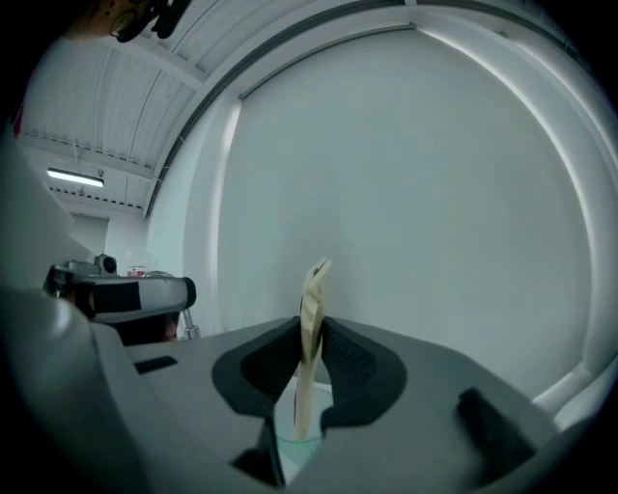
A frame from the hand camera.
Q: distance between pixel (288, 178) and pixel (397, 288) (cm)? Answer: 45.4 centimeters
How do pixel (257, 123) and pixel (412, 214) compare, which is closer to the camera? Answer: pixel (412, 214)
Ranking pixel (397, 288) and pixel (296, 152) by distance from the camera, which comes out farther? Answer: pixel (296, 152)
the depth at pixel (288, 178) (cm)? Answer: 46.6 centimeters
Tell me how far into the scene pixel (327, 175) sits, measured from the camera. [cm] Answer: 39.7 centimeters
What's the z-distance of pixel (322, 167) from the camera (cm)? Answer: 40.9 centimeters
